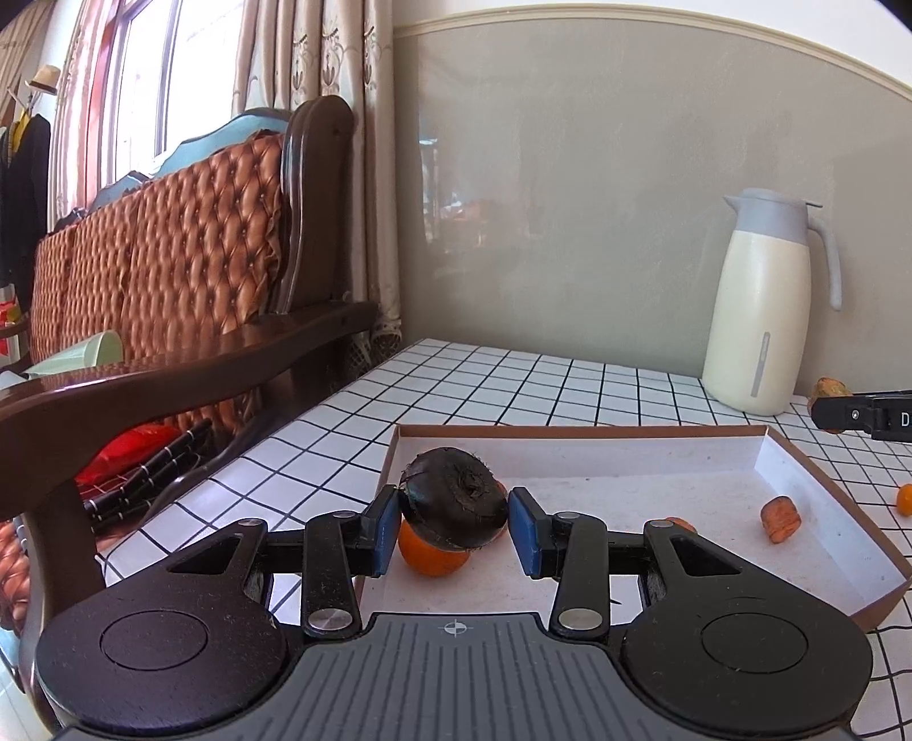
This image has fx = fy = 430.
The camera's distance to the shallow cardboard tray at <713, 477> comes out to 12.5 inches.
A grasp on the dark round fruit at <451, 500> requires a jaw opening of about 1.6 inches.
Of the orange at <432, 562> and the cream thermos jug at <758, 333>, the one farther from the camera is the cream thermos jug.
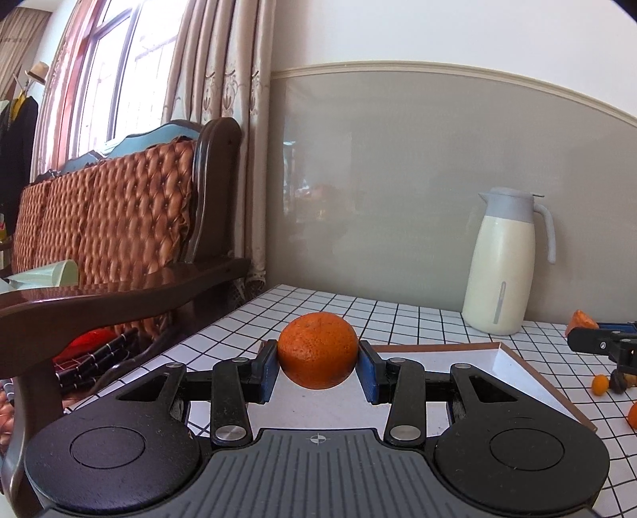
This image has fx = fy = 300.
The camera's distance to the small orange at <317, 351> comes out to 4.9 inches.
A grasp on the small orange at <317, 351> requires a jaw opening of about 1.4 inches.
